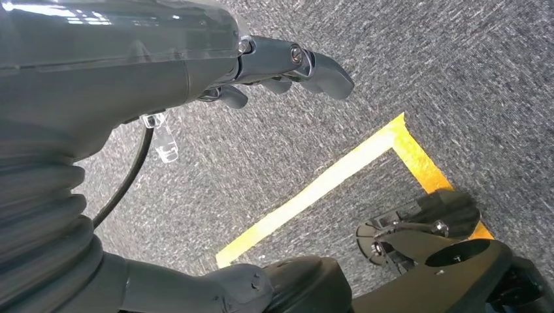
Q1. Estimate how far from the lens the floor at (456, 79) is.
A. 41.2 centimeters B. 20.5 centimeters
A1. A

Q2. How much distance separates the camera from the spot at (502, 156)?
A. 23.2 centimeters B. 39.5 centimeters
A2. B

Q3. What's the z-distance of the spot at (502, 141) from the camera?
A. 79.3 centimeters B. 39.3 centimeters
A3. B

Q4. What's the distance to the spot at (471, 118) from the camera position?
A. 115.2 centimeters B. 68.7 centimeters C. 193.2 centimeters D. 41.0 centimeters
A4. D

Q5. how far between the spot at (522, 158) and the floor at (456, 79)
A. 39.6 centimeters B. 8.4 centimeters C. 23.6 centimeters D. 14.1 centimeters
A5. D

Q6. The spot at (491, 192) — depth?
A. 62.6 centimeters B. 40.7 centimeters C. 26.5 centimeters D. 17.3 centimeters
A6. B

